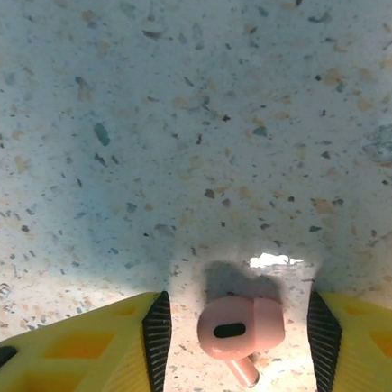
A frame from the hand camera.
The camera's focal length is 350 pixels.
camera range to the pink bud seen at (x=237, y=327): 8 cm
